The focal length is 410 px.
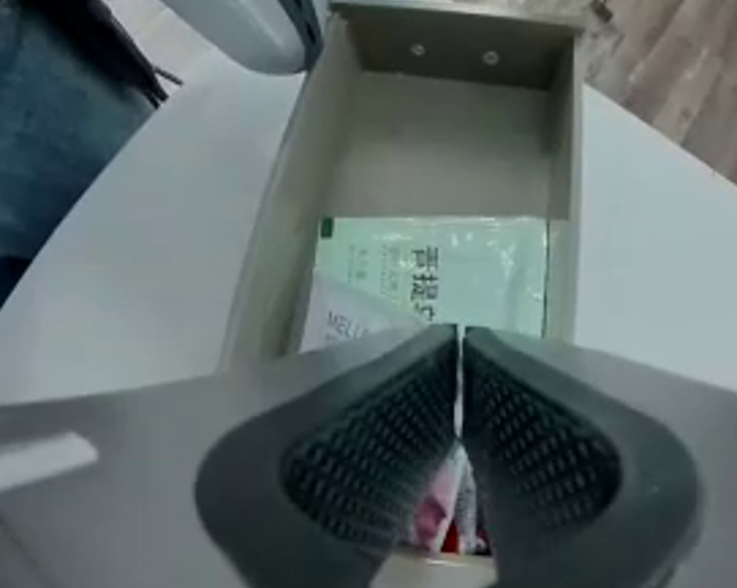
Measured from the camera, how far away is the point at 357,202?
186 millimetres

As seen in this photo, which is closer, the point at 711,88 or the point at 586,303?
the point at 586,303

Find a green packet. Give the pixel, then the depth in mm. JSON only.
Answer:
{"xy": [439, 268], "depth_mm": 172}

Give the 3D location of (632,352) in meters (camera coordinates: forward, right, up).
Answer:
(0.164, 0.111, -0.033)

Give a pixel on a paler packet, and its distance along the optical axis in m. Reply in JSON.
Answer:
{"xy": [338, 314], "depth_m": 0.181}

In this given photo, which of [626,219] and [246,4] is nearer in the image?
[246,4]

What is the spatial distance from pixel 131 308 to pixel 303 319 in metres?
0.105

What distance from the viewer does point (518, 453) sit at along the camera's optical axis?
91 millimetres

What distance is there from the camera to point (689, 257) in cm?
15.7

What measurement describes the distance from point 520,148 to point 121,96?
303mm

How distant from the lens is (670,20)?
0.792 metres

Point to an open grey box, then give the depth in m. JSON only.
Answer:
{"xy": [425, 58], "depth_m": 0.165}

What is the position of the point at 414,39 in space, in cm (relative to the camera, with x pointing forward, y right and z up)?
(15.2, 1.6, 10.7)

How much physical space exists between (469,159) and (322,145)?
2.61 inches

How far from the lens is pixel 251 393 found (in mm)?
82

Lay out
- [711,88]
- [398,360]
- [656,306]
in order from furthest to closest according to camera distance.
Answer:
[711,88] > [656,306] > [398,360]

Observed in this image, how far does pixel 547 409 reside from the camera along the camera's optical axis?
0.077 metres

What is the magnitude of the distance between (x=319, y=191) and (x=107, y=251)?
14.0 centimetres

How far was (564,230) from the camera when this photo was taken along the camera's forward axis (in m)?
0.134

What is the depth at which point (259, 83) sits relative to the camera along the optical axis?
21.2 centimetres
